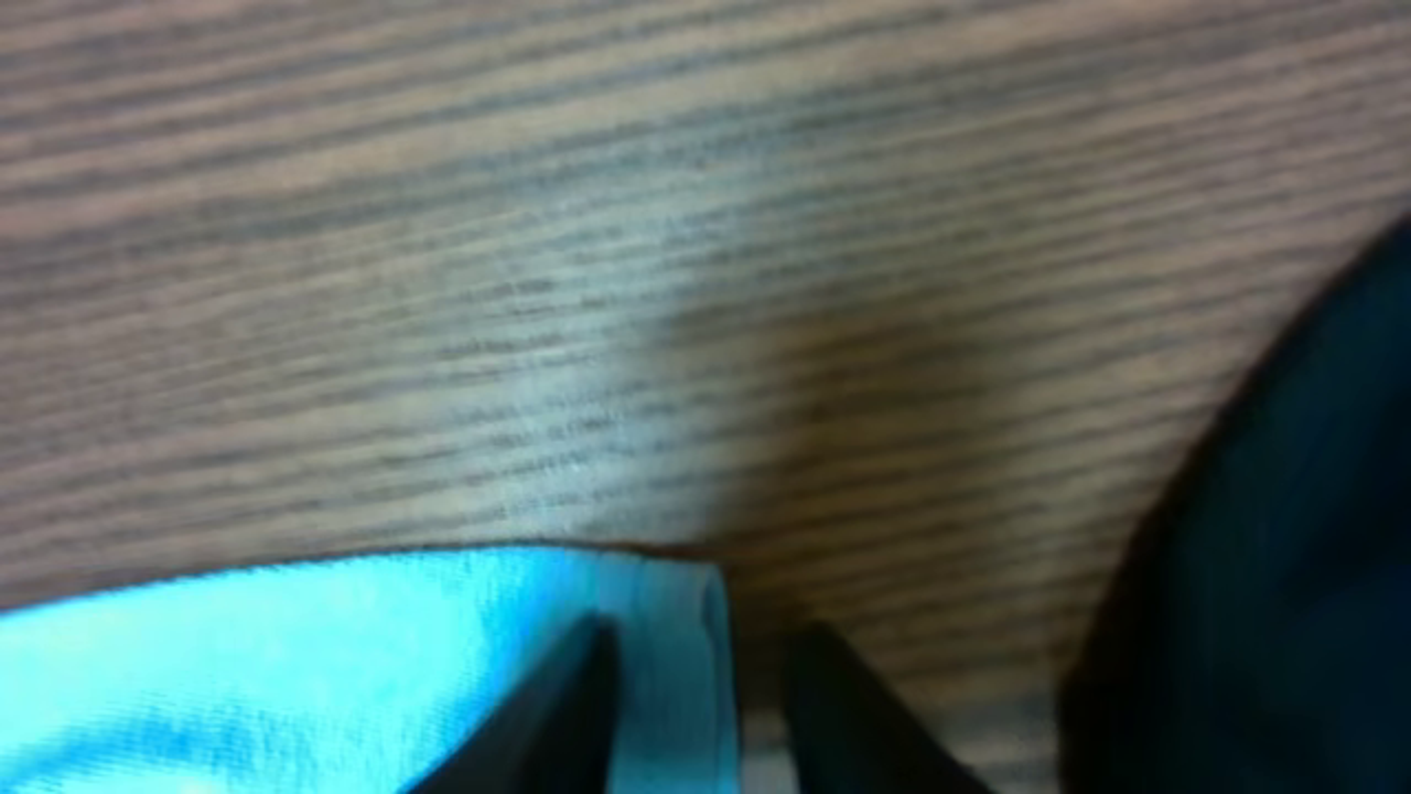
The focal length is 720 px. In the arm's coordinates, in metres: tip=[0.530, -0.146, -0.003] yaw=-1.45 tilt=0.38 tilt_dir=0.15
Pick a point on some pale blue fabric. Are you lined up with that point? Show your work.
Pale blue fabric: pixel (305, 676)
Where the gripper would land: (697, 650)
Error right in the picture ≈ -0.056 m
Error up in the picture ≈ -0.005 m
Picture right, in the arm's axes = (cos(yaw), sin(yaw)) = (cos(-1.45), sin(-1.45)) = (0.121, -0.993)
Picture up, in the arm's axes = (-sin(yaw), cos(yaw)) = (0.993, 0.121)
Move = error right × picture right + error up × picture up = -0.056 × (0.121, -0.993) + (-0.005) × (0.993, 0.121) = (-0.012, 0.055) m
Target = tip + move = (0.530, -0.146) + (-0.012, 0.055) = (0.518, -0.091) m
Distance to move = √((-0.012)² + 0.055²) = 0.056 m
Lined up (within 0.02 m)? 0.056 ≥ 0.02, so no
